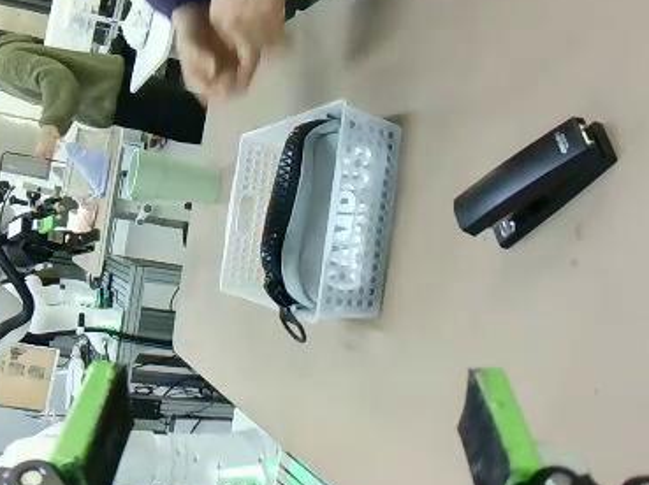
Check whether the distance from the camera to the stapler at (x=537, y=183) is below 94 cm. Yes.
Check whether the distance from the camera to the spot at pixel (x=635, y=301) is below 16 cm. No.
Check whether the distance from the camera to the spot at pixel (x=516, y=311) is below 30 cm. No.
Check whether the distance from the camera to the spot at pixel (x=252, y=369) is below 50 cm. No.
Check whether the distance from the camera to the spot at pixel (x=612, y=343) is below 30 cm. No.
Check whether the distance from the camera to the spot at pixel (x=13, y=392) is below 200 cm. No.
